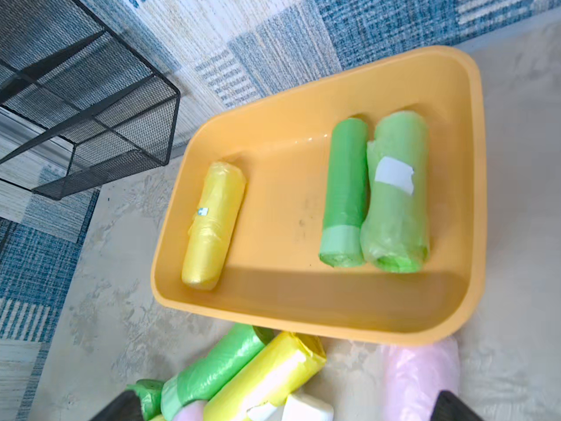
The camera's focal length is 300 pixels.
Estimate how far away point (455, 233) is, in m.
0.272
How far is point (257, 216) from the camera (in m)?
0.402
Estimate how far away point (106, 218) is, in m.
0.642
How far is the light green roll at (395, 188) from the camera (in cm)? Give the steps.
Actual span ≈ 14.4 cm
Edge pixels: (395, 112), (395, 272)
Span in the image = 272 − 112 = 160 px
Distance from the camera = focal length × actual span / span in the image = 300 × 14.4 / 160 = 27.0 cm
